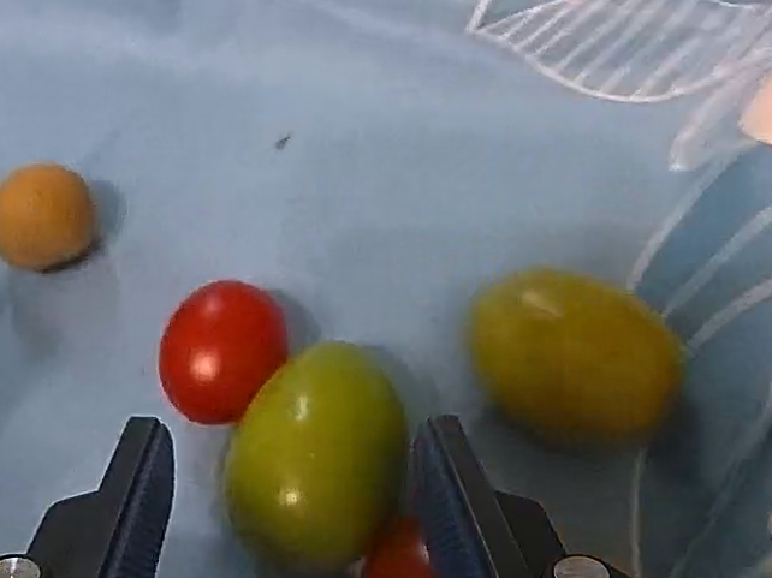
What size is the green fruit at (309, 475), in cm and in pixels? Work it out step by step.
Real size ≈ 3.9 cm
Edge pixels: (260, 549), (380, 370)
Apparent size = sqrt((380 - 260)^2 + (549 - 370)^2) = 216 px
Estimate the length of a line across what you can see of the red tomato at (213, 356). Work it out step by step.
Real size ≈ 2.9 cm
Edge pixels: (175, 405), (265, 292)
Apparent size = sqrt((265 - 175)^2 + (405 - 292)^2) = 144 px
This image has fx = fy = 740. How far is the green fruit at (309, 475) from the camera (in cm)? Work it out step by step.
Depth = focal length * real size / apparent size = 740 * 3.9 / 216 = 13.4 cm
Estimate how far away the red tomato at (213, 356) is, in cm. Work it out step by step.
Depth = focal length * real size / apparent size = 740 * 2.9 / 144 = 14.9 cm
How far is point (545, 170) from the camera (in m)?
0.18
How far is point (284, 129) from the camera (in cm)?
19.9
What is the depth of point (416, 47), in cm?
19.3
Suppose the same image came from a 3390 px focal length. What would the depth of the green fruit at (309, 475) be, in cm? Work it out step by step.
Depth = focal length * real size / apparent size = 3390 * 3.9 / 216 = 61.2 cm
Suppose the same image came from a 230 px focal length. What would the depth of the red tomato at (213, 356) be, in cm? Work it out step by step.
Depth = focal length * real size / apparent size = 230 * 2.9 / 144 = 4.6 cm
